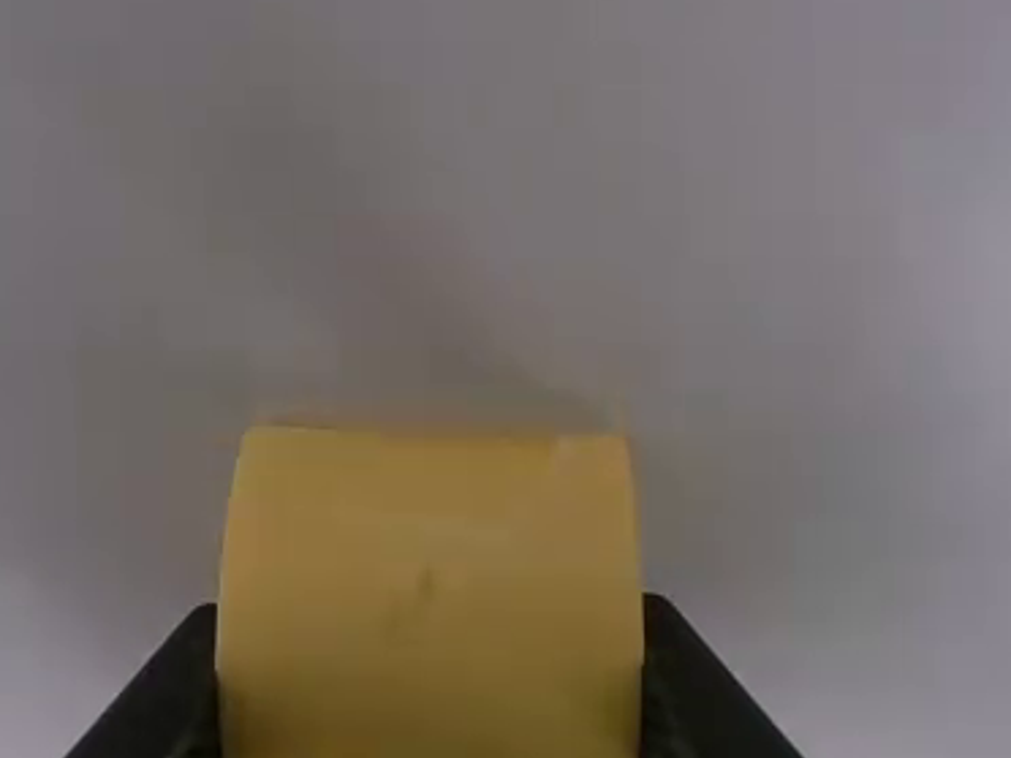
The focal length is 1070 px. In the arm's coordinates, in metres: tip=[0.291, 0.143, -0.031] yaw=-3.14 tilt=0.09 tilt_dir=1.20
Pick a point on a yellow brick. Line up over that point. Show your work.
Yellow brick: at (430, 558)
Where the gripper would land: (435, 661)
Offset right in the picture ≈ 0.000 m
Offset up in the picture ≈ 0.019 m
Picture right, in the arm's axes = (cos(yaw), sin(yaw)) = (cos(-3.14), sin(-3.14)) = (-1.000, -0.002)
Picture up, in the arm's axes = (-sin(yaw), cos(yaw)) = (0.002, -1.000)
Move = offset right * picture right + offset up * picture up = 0.000 * (-1.000, -0.002) + 0.019 * (0.002, -1.000) = (0.000, -0.019) m
Target = tip + move = (0.291, 0.143) + (0.000, -0.019) = (0.291, 0.124) m
Distance to move = sqrt(0.000^2 + (-0.019)^2) = 0.019 m
Lined up to begin with (within 0.02 m)? 0.019 < 0.02, so yes
